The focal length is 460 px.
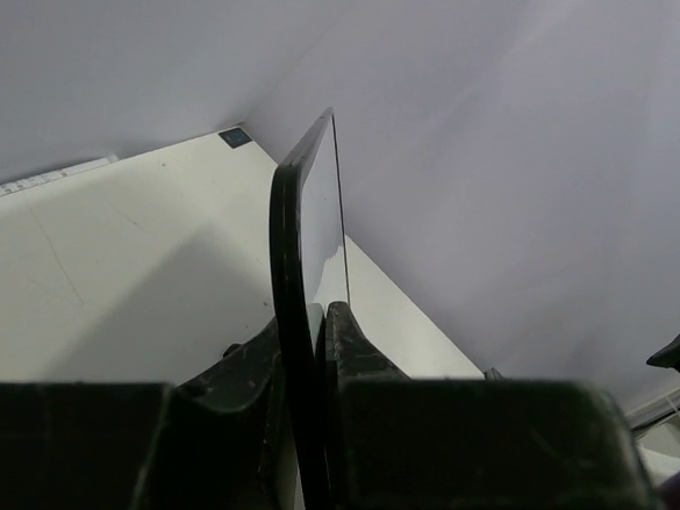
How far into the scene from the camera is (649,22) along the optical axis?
73.4 cm

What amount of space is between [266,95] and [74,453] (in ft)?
2.845

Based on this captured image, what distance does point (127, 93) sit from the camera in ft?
1.316

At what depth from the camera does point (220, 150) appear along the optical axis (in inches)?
27.28

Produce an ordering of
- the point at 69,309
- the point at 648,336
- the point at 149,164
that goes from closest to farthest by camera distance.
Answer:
the point at 69,309 → the point at 149,164 → the point at 648,336

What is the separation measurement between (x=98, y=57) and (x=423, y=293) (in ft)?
2.480

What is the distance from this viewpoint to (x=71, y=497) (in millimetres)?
29

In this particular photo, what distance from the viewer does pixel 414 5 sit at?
76.8 cm

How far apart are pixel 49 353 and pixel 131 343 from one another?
6.1cm

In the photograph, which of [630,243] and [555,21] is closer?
[555,21]

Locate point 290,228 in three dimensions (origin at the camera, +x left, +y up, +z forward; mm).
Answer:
(10, 6, 95)

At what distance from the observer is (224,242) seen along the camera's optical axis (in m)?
0.532

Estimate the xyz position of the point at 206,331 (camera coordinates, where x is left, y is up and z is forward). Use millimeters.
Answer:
(120, -69, 407)

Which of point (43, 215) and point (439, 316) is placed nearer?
point (43, 215)

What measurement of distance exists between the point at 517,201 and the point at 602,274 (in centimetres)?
23.0

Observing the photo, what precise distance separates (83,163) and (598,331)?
0.963 metres

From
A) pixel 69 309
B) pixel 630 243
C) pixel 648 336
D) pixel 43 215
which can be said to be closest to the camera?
pixel 69 309

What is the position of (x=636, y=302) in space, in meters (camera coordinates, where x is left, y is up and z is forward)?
(-0.590, -0.095, 0.907)

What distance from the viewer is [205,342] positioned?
15.66 inches

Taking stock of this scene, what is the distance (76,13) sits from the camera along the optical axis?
0.907 feet

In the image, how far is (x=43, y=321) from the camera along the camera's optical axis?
297 millimetres

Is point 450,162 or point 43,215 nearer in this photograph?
point 43,215

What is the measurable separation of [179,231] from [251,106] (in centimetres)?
41.1
